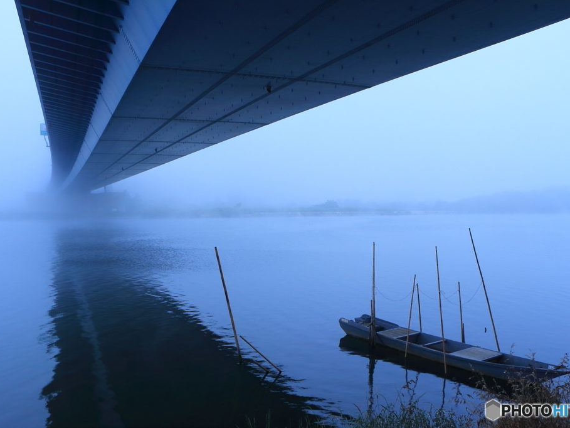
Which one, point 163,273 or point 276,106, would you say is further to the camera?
point 163,273

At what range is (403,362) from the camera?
55.8 feet

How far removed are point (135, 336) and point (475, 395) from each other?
44.5ft

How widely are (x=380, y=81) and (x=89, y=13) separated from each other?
863 cm

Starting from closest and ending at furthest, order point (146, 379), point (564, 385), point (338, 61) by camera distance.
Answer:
point (564, 385)
point (338, 61)
point (146, 379)

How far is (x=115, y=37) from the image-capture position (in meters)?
12.3

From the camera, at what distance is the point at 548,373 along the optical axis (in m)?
13.7

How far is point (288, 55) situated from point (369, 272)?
34763 mm

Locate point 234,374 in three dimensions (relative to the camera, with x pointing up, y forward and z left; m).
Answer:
(-5.54, 14.88, 1.74)

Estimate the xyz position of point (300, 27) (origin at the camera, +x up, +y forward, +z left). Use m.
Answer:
(4.14, 9.61, -0.34)

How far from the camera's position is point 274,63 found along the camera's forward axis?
39.2ft

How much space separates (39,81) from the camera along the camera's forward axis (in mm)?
16709

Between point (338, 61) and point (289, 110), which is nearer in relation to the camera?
point (338, 61)

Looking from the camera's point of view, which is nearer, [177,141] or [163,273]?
[177,141]

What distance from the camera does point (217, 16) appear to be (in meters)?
8.99

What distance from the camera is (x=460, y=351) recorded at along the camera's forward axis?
1651 centimetres

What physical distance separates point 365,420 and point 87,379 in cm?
926

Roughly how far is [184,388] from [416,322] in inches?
625

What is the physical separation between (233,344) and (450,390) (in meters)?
8.54

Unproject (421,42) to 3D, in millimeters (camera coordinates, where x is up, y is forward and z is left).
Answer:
(4086, 10408, -3263)

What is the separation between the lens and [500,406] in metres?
8.16

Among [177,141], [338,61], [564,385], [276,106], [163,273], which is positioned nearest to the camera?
[564,385]

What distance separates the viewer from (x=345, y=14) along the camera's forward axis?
8972mm
